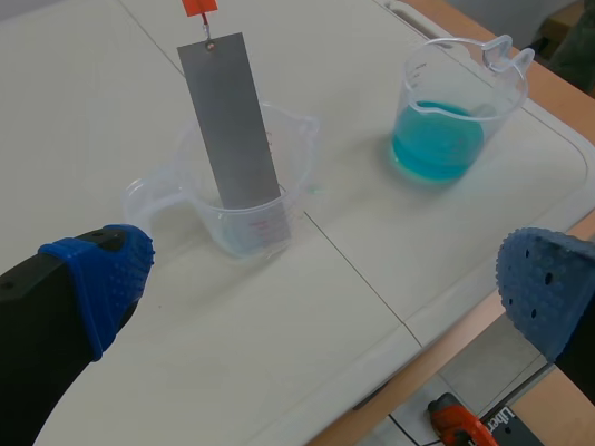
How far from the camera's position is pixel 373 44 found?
0.489 m

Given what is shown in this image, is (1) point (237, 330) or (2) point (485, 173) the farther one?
(2) point (485, 173)

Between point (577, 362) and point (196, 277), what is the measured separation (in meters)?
0.279

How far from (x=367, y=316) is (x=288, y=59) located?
0.290 metres

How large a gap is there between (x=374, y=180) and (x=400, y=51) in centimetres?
18.2

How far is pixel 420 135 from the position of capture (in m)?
0.357

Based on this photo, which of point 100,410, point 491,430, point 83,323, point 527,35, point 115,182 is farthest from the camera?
point 527,35

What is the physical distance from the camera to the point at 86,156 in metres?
0.389

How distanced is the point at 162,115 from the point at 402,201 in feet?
0.787

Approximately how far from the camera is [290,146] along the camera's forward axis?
399mm

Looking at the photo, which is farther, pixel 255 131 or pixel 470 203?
pixel 470 203

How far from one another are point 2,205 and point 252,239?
0.711ft

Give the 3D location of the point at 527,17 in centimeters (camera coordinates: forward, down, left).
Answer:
(136.4, -63.1, -70.5)

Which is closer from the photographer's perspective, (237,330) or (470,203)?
(237,330)

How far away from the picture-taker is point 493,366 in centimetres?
110.6

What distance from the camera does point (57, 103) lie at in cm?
42.3

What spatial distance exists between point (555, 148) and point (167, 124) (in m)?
0.367

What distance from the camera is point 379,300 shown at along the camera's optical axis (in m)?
0.329

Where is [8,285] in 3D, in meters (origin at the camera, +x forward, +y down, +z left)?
(0.076, 0.011, 0.052)

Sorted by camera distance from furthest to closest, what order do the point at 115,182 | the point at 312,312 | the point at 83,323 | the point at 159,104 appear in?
1. the point at 159,104
2. the point at 115,182
3. the point at 312,312
4. the point at 83,323

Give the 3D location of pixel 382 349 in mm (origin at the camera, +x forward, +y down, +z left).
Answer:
(310, 90, -60)

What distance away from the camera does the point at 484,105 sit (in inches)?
15.03

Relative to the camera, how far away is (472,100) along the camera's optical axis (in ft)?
1.278
